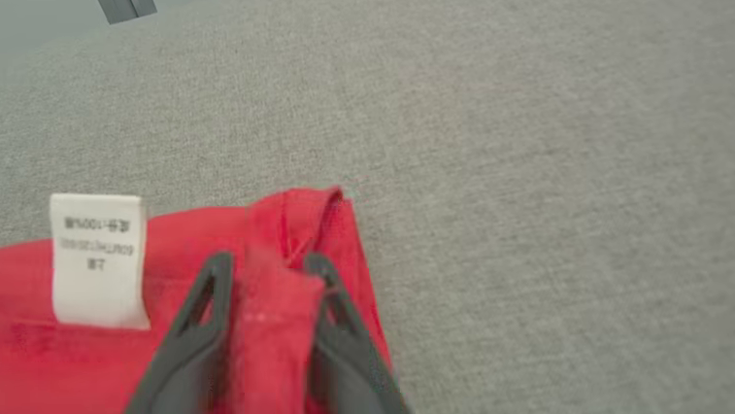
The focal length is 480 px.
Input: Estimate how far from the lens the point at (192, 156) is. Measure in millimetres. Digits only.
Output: 183
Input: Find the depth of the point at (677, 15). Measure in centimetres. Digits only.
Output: 23.6
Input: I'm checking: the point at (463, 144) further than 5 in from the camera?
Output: yes
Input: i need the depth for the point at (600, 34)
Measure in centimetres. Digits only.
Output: 22.6
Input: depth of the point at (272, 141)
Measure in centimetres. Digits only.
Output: 18.7
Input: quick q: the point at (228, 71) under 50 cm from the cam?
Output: yes
